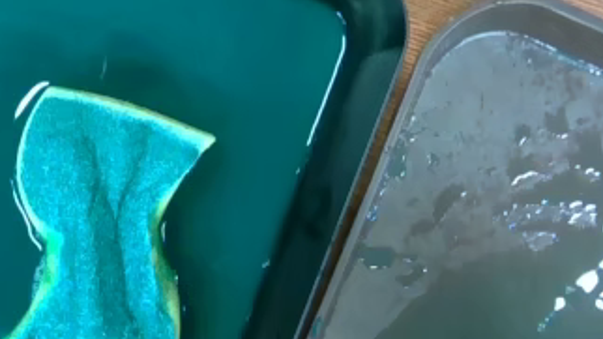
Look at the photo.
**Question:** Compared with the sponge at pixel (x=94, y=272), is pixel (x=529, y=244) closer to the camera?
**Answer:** Nope.

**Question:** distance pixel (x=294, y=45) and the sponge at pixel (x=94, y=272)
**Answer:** 12.3 centimeters.

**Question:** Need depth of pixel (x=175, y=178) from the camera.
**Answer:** 22.3 centimeters.

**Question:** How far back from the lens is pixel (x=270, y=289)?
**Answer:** 26.5 centimeters.

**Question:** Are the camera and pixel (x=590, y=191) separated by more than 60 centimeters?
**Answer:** Nope.

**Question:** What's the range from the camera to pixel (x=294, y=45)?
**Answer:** 25.8 centimeters.

